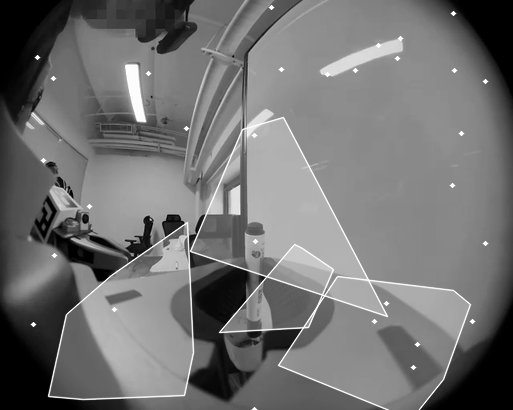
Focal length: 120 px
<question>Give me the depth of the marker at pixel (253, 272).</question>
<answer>around 10 centimetres</answer>
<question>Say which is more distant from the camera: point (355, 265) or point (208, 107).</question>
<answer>point (208, 107)</answer>
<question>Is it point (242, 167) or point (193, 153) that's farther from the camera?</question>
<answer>point (193, 153)</answer>
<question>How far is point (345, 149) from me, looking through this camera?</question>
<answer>around 9 centimetres</answer>
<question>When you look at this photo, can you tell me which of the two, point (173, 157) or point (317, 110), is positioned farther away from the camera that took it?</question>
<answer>point (173, 157)</answer>
